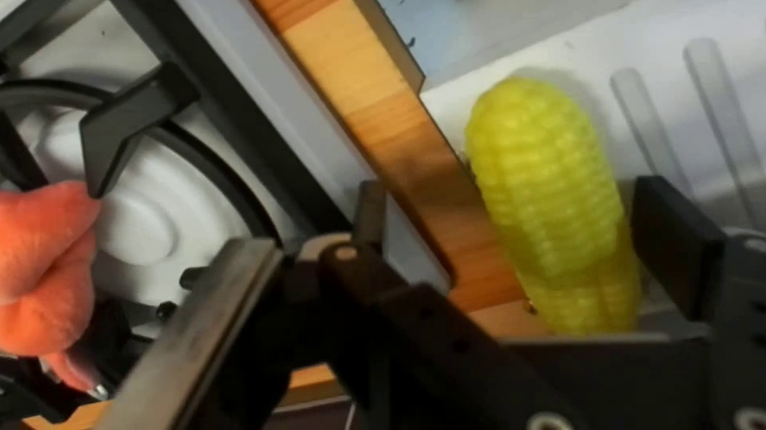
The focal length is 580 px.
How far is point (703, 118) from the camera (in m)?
0.150
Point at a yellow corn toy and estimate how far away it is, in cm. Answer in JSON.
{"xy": [552, 192], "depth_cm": 14.6}
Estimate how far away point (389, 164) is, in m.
0.178
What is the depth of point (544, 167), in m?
0.144
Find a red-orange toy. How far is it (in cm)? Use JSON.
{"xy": [4, 247], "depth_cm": 15.2}
